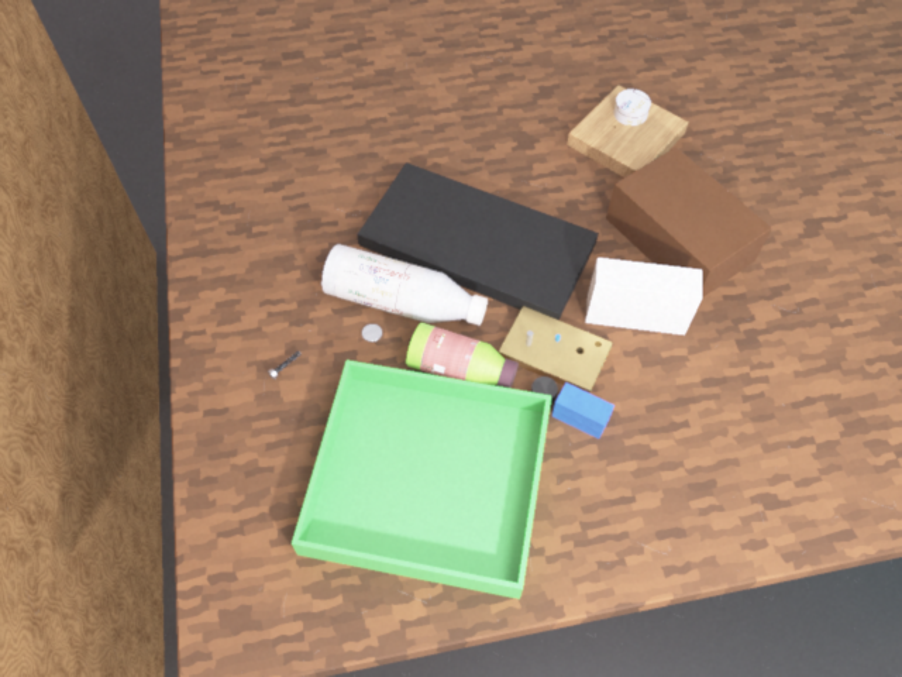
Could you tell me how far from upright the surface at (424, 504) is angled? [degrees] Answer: 90
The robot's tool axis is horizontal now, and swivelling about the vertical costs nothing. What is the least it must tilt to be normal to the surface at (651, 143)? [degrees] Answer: 90
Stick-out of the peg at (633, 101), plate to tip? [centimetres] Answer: 2.1
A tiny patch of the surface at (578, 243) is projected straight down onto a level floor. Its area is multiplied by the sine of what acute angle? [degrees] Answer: 90
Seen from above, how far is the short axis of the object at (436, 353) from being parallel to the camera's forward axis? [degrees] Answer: 20
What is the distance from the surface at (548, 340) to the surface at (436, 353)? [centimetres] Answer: 12.9
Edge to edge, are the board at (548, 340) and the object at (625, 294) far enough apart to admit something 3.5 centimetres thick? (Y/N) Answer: N.
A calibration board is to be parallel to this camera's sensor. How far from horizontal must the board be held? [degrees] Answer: 31
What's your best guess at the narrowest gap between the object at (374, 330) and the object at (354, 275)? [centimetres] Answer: 1.8
